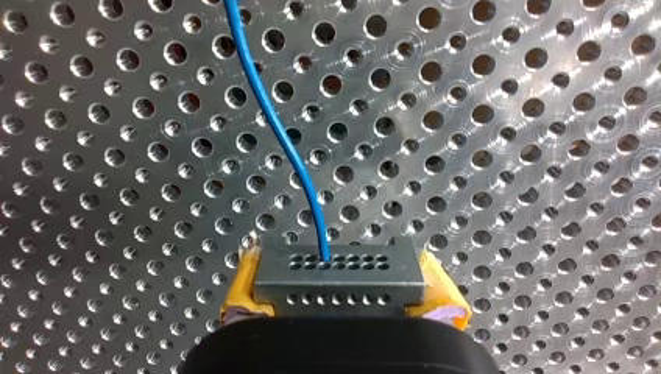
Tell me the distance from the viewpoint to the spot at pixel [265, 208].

The spot at pixel [265, 208] sits about 0.219 m away.

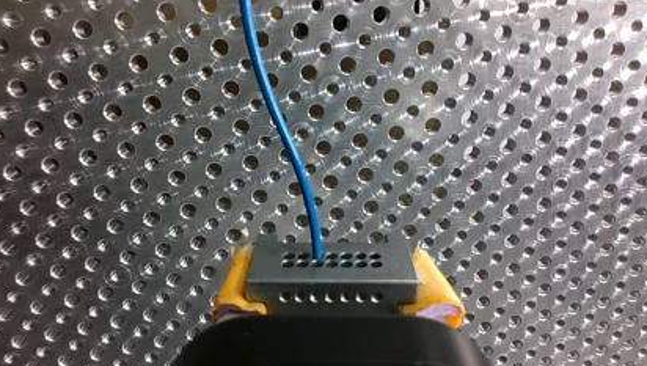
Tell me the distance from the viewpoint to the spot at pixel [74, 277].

The spot at pixel [74, 277] sits about 0.269 m away.

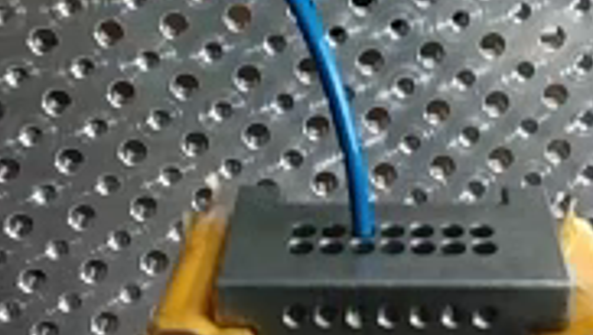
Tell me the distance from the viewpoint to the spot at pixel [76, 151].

The spot at pixel [76, 151] sits about 0.327 m away.

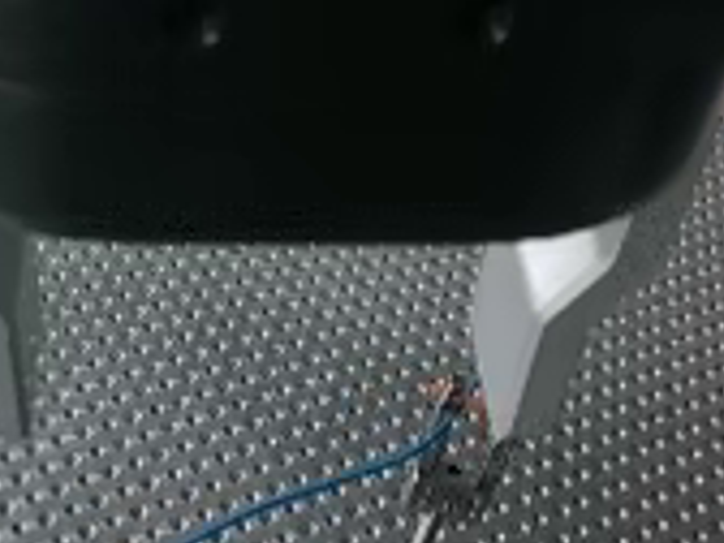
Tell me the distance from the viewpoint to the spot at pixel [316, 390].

The spot at pixel [316, 390] sits about 0.703 m away.

